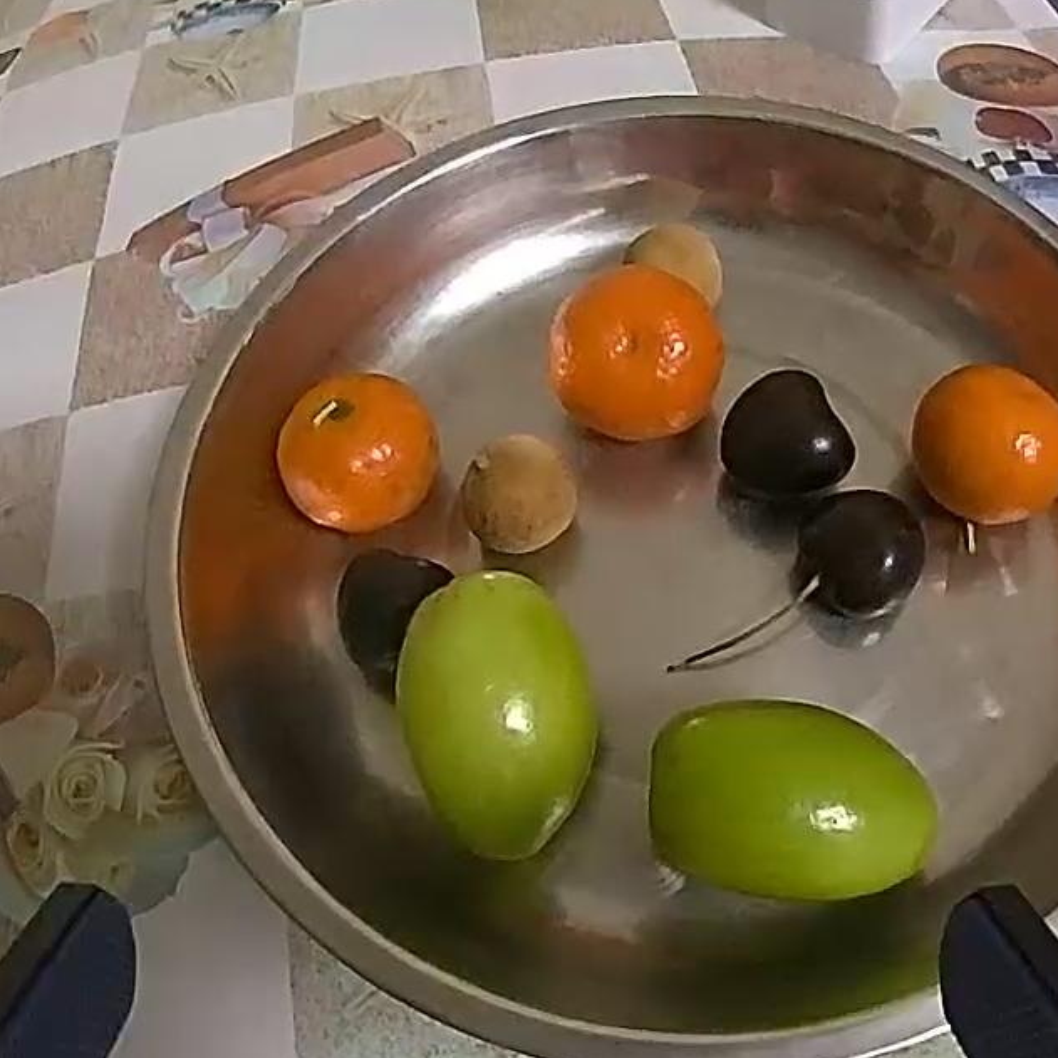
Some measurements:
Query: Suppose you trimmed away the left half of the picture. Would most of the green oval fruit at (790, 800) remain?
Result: yes
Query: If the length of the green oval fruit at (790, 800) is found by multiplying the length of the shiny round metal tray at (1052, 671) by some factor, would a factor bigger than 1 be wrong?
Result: yes
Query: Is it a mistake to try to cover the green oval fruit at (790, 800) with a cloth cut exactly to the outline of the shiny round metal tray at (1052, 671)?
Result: no
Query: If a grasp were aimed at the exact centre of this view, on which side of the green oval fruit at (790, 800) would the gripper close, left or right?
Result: left
